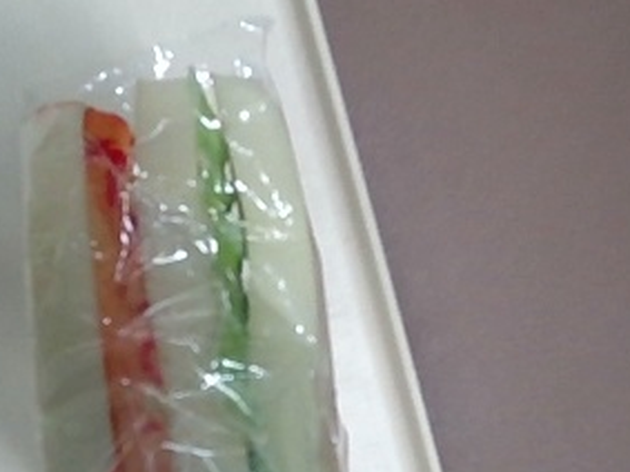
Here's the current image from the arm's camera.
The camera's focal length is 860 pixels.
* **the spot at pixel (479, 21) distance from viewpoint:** 0.284 m
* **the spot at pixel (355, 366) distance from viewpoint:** 0.274 m
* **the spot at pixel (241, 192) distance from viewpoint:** 0.146 m
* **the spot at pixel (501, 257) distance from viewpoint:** 0.286 m
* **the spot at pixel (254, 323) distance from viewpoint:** 0.132 m
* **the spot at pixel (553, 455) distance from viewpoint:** 0.290 m
